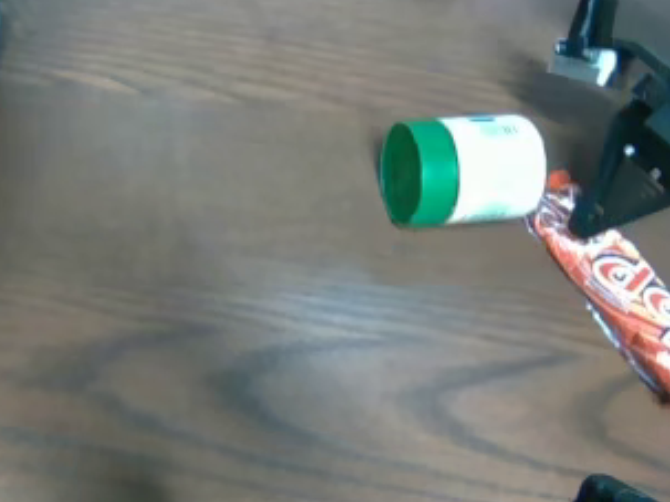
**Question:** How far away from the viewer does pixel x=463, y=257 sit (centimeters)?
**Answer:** 48.6

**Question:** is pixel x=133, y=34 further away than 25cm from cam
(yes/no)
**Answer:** yes

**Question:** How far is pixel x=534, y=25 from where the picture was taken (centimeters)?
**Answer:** 62.8

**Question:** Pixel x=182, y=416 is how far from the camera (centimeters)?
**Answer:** 38.8

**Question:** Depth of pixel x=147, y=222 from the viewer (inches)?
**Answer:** 17.6

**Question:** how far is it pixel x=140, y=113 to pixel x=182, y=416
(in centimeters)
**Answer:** 22.1

